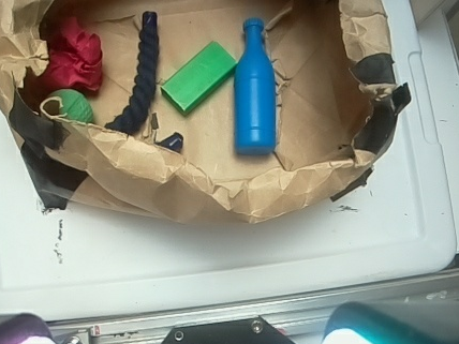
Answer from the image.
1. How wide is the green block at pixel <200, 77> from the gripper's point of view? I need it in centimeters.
3.1 cm
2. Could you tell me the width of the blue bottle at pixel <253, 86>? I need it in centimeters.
3.2 cm
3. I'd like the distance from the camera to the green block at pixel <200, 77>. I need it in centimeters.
28.5 cm
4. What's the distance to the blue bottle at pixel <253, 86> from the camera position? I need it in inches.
10.8 in
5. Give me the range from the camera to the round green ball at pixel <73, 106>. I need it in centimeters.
26.5 cm
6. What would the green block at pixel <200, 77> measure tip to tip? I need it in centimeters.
6.3 cm
